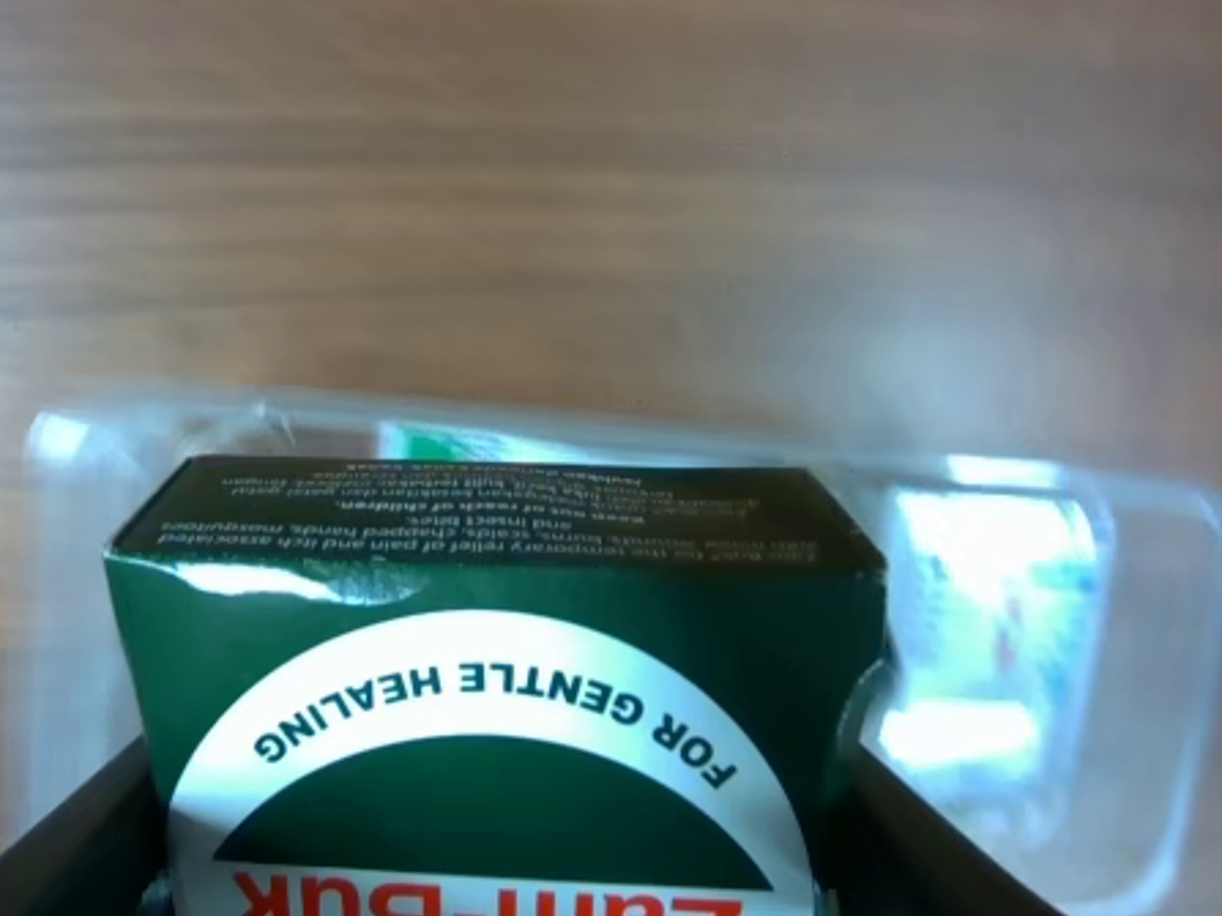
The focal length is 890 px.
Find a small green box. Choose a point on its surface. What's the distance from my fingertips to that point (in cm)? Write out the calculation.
Where the fingertips would meet: at (494, 755), depth ≈ 9.5 cm
Small green box: at (496, 671), depth ≈ 7.1 cm
Ahead = object depth - fingertip depth = 7.1 - 9.5 = -2.4 cm
Right of the fingertips ≈ 0.0 cm
Down from the fingertips ≈ -1.5 cm
Straight-line distance = √(ahead² + right² + down²) = √((-2.4)² + 0.0² + (-1.5)²) = 2.8 cm
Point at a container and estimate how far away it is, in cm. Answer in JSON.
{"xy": [1062, 564], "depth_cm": 36.1}
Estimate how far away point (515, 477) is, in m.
0.087
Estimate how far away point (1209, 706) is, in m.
0.389
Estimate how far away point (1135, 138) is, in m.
0.344
